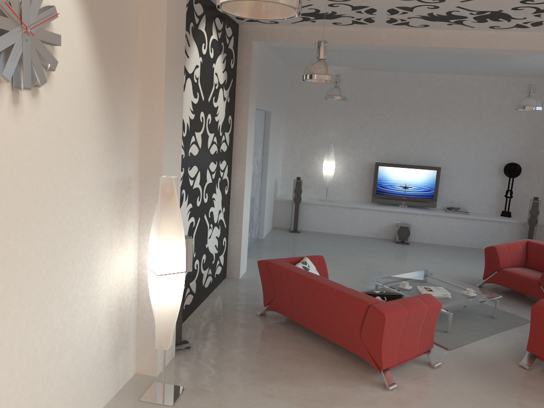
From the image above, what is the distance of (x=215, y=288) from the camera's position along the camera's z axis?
6334 millimetres

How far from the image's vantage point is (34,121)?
256cm

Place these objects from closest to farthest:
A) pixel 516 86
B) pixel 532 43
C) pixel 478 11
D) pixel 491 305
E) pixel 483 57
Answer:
pixel 478 11 → pixel 532 43 → pixel 491 305 → pixel 483 57 → pixel 516 86

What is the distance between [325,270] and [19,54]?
13.7 feet

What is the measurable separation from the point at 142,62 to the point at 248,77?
2.81 metres

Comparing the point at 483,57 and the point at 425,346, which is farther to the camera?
the point at 483,57

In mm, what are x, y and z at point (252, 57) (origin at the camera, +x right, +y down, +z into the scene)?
(-261, -1969, 6337)

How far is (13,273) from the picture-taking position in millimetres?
2509

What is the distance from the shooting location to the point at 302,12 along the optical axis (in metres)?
5.37

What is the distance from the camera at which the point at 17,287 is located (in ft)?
8.37

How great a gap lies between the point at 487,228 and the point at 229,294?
6.05 m

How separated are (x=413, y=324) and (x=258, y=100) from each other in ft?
15.5

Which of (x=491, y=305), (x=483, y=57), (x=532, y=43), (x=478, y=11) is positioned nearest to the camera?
(x=478, y=11)

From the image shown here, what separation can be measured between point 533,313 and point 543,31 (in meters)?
3.29

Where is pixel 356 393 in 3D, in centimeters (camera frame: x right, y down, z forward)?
(72, 162, 402)

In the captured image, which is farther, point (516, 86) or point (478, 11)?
point (516, 86)

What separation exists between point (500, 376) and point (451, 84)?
699 cm

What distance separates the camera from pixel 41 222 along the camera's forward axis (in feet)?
8.84

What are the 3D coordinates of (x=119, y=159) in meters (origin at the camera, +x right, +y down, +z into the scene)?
(-1.13, -0.33, 3.50)

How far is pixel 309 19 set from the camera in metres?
5.72

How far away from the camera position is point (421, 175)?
10013 mm

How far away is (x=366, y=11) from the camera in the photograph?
5.14 metres

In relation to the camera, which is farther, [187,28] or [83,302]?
[187,28]
